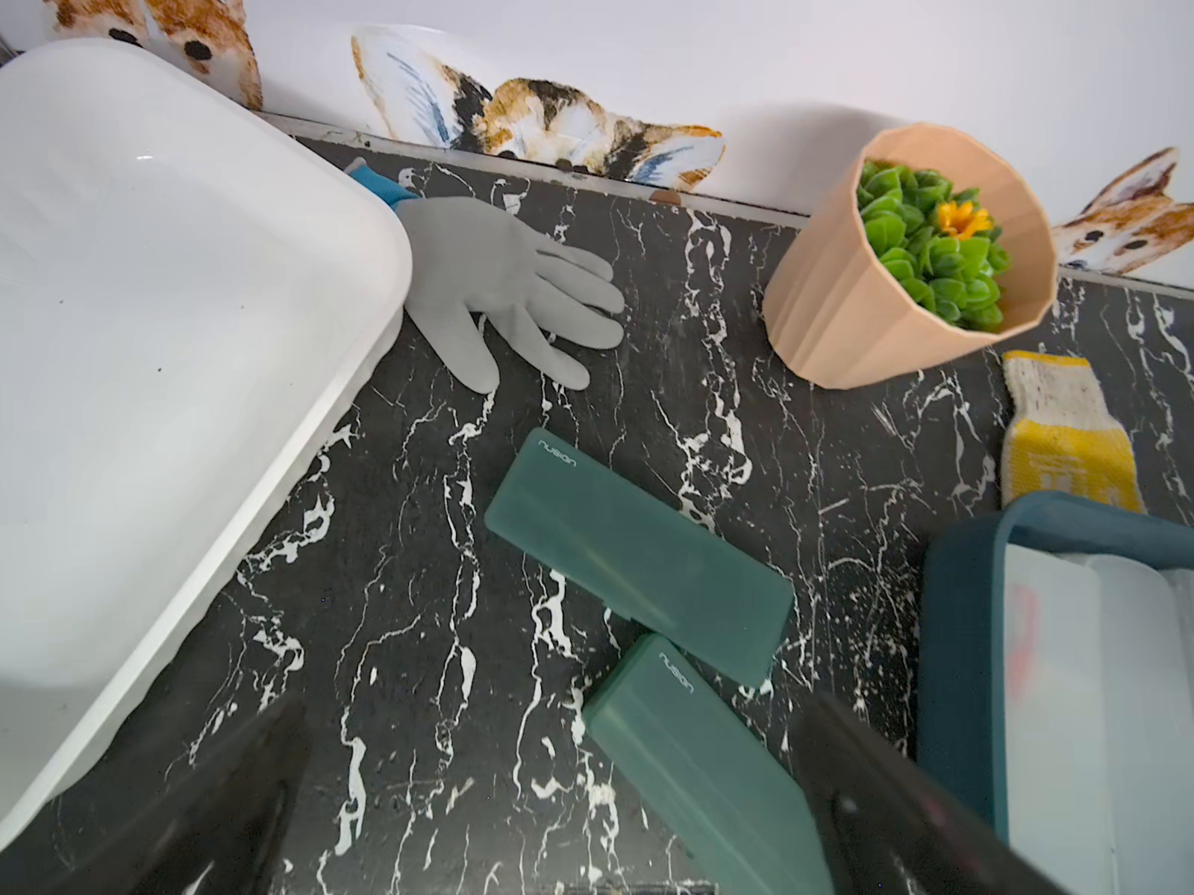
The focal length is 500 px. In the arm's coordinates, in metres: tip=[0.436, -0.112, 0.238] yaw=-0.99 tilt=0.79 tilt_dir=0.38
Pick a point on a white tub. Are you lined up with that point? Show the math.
White tub: pixel (51, 309)
Spot straight below the gripper: (486, 641)
Offset right in the picture ≈ -0.270 m
Offset up in the picture ≈ 0.183 m
Picture right, in the arm's axes = (cos(yaw), sin(yaw)) = (cos(-0.99), sin(-0.99)) = (0.549, -0.836)
Picture up, in the arm's axes = (-sin(yaw), cos(yaw)) = (0.836, 0.549)
Move = offset right × picture right + offset up × picture up = -0.270 × (0.549, -0.836) + 0.183 × (0.836, 0.549) = (0.005, 0.326) m
New position = tip + move = (0.436, -0.112) + (0.005, 0.326) = (0.441, 0.214) m
Distance to move = √(0.005² + 0.326²) = 0.326 m
Lined up (within 0.02 m)? 0.326 ≥ 0.02, so no
